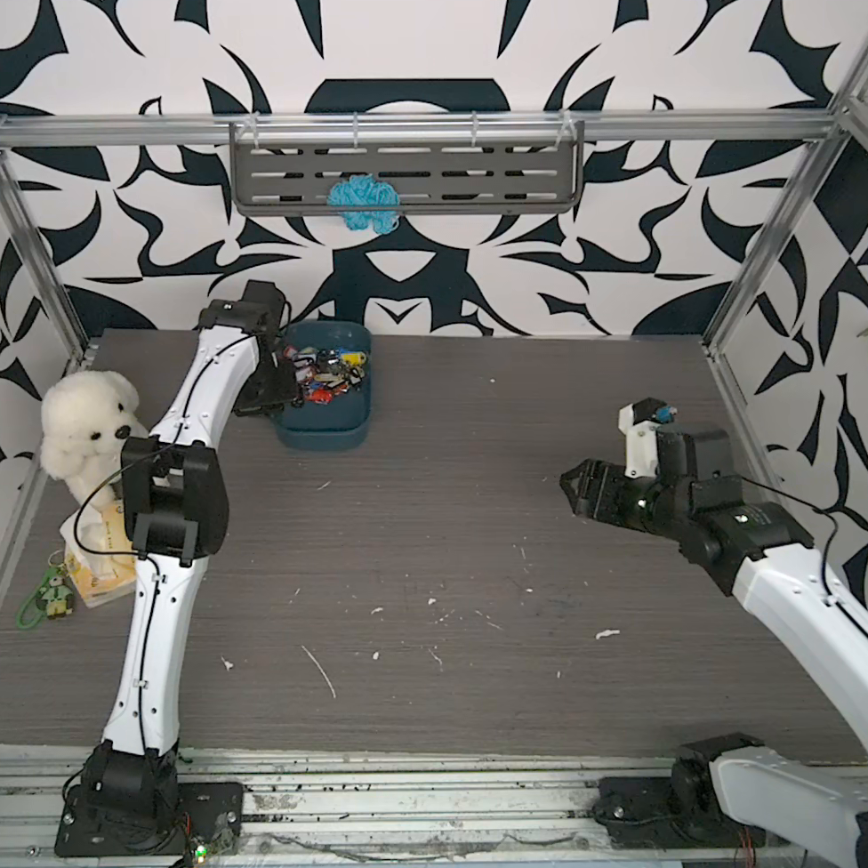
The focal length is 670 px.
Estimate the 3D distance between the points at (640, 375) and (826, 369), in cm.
28.9
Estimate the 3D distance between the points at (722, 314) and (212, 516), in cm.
99.4
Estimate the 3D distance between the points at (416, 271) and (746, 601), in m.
0.759
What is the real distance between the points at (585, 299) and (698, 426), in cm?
63.1
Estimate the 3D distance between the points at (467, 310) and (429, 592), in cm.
53.3
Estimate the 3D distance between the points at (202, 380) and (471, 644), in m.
0.490
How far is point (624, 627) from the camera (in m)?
0.892
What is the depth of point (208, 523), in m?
0.676
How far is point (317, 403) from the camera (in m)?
1.130
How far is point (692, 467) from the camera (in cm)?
63.0
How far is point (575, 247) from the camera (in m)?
1.135
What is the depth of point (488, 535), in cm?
97.9
